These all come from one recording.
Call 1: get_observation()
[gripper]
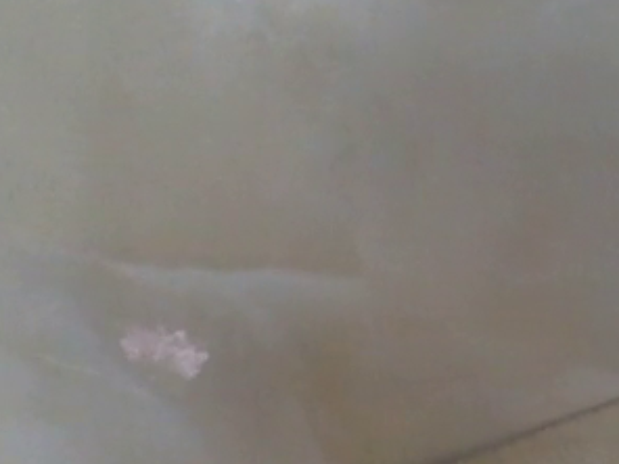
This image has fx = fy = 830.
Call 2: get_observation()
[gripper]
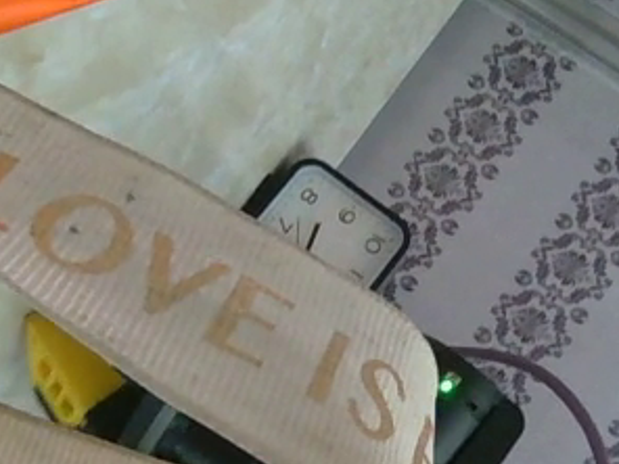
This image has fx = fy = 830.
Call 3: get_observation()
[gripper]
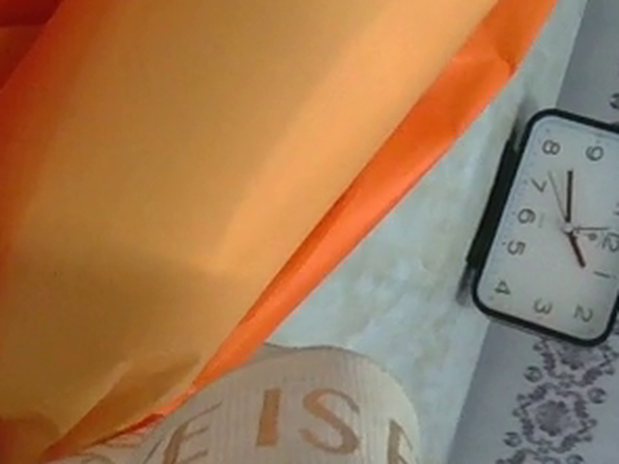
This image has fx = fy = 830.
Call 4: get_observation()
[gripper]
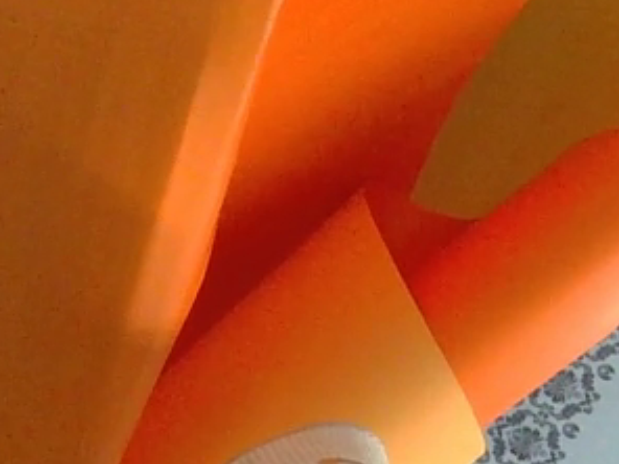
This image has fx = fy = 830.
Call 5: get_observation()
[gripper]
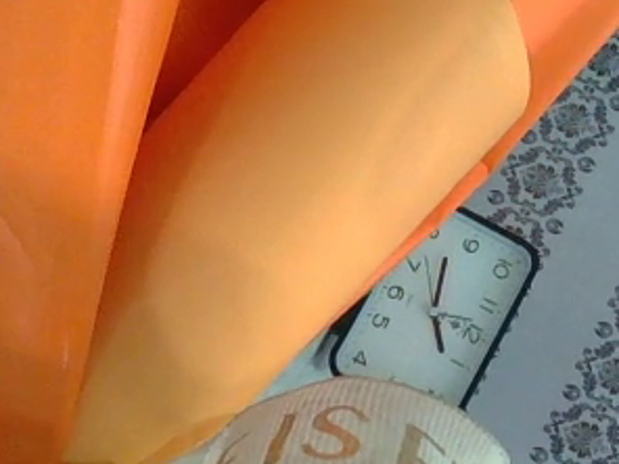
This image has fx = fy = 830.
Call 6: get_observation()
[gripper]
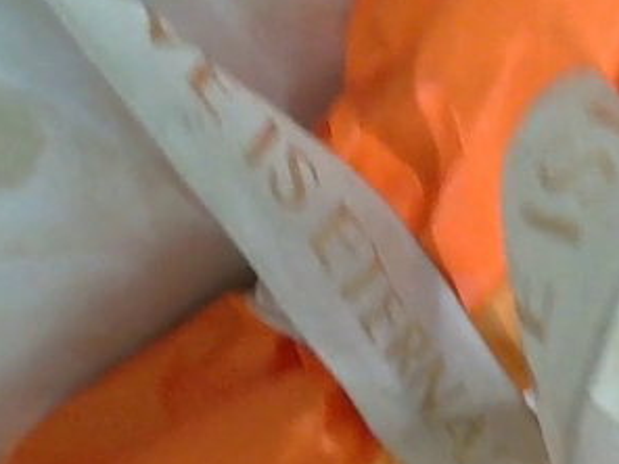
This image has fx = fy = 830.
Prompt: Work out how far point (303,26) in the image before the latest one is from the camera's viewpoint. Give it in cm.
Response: ~13.2 centimeters

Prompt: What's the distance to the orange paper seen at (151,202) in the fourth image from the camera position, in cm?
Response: ~8.5 centimeters

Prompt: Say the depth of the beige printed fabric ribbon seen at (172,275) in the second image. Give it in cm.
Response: ~10.1 centimeters

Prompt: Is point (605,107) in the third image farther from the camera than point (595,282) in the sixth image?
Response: yes

